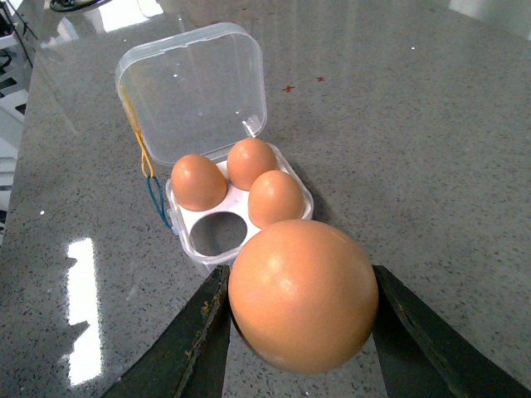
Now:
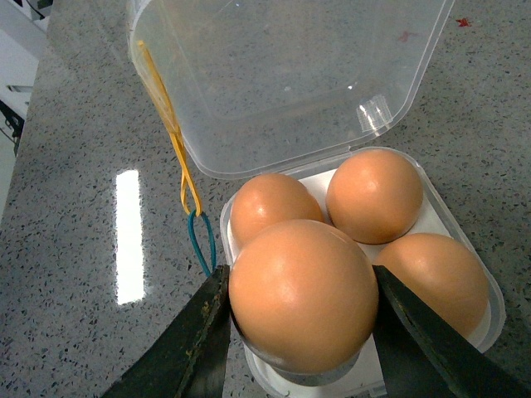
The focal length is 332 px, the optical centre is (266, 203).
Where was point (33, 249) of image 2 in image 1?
[34, 236]
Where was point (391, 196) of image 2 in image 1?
[254, 158]
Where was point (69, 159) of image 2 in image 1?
[56, 180]
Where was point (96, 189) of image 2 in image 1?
[79, 195]
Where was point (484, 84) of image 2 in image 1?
[331, 112]
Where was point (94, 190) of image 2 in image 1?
[77, 196]
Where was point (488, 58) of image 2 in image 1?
[334, 98]
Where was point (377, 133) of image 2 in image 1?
[254, 135]
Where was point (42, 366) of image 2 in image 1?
[49, 298]
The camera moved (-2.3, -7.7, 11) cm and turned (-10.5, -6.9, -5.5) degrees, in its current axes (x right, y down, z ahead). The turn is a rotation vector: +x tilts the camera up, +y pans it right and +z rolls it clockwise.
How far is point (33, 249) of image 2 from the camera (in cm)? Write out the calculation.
Match in image 1: (34, 236)
Lens distortion: small
With the camera's turn undone = (34, 236) rotated by (10.5, 6.9, 5.5) degrees = (89, 156)
Parallax in y = 156 - 249 = -93 px
Pixels from centre = 156 - 203 = -47 px
Depth = (focal length * move down - pixels from centre * move ahead) / parallax = (332 * (-7.7) - (-47) * 11) / (-93) = (-2556.4 - (-517)) / (-93) = -2039.4 / (-93) = 21.9 cm
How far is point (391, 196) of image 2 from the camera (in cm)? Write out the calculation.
Match in image 1: (254, 158)
Lens distortion: small
With the camera's turn undone = (254, 158) rotated by (10.5, 6.9, 5.5) degrees = (302, 94)
Parallax in y = 94 - 196 = -102 px
Pixels from centre = 94 - 203 = -109 px
Depth = (focal length * move down - pixels from centre * move ahead) / parallax = (332 * (-7.7) - (-109) * 11) / (-102) = (-2556.4 - (-1199)) / (-102) = -1357.4 / (-102) = 13.3 cm
